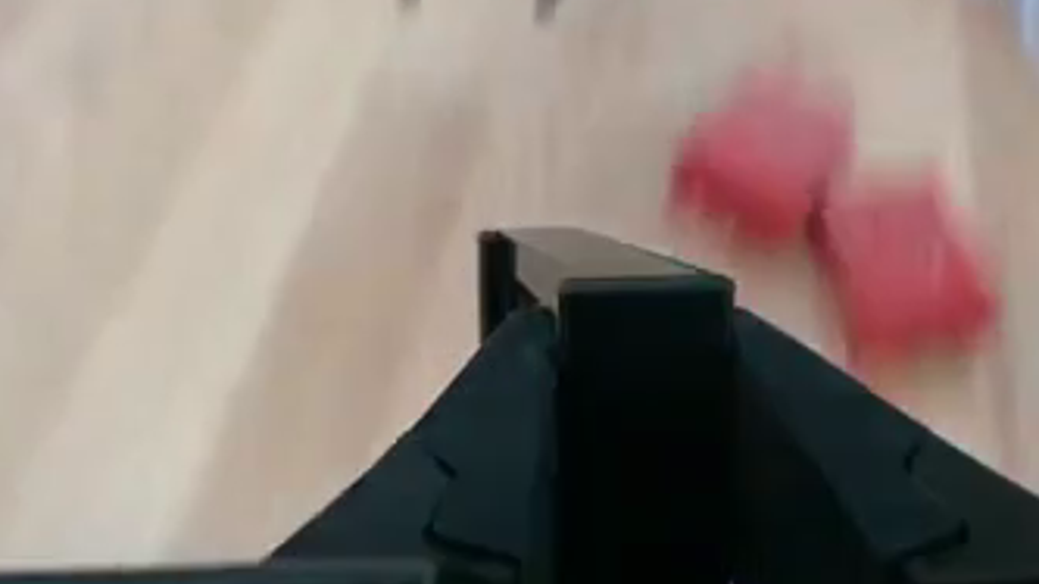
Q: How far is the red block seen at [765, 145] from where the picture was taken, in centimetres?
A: The red block seen at [765, 145] sits about 35.9cm away.
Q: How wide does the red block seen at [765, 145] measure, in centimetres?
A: I'd estimate 5.0cm.
